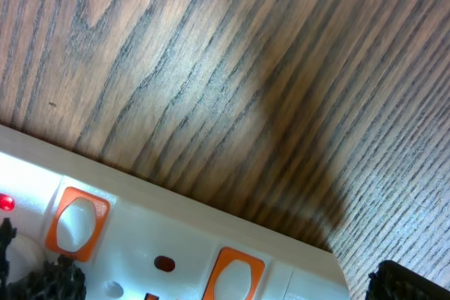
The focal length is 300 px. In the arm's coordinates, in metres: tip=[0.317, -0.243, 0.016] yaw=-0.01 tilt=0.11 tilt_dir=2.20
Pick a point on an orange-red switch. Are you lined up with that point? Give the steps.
Orange-red switch: at (237, 273)
Where the gripper would land: (231, 270)
Gap right in the picture ≈ 0.002 m
Gap up in the picture ≈ -0.001 m
Picture right, in the arm's axes = (cos(yaw), sin(yaw)) = (cos(-0.01), sin(-0.01)) = (1.000, -0.010)
Picture up, in the arm's axes = (-sin(yaw), cos(yaw)) = (0.010, 1.000)
Move = gap right × picture right + gap up × picture up = 0.002 × (1.000, -0.010) + (-0.001) × (0.010, 1.000) = (0.002, -0.001) m
New position = tip + move = (0.317, -0.243) + (0.002, -0.001) = (0.319, -0.244) m
Distance to move = √(0.002² + (-0.001)²) = 0.002 m
Lined up (within 0.02 m)? 0.002 < 0.02, so yes
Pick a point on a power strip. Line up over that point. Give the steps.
Power strip: at (192, 270)
Where the gripper would land: (231, 270)
Gap right in the picture ≈ -0.013 m
Gap up in the picture ≈ 0.000 m
Picture right, in the arm's axes = (cos(yaw), sin(yaw)) = (cos(-0.01), sin(-0.01)) = (1.000, -0.010)
Picture up, in the arm's axes = (-sin(yaw), cos(yaw)) = (0.010, 1.000)
Move = gap right × picture right + gap up × picture up = -0.013 × (1.000, -0.010) + 0.000 × (0.010, 1.000) = (-0.013, 0.000) m
New position = tip + move = (0.317, -0.243) + (-0.013, 0.000) = (0.304, -0.243) m
Distance to move = √((-0.013)² + 0.000²) = 0.013 m
Already lined up (within 0.02 m)? 0.013 < 0.02, so yes
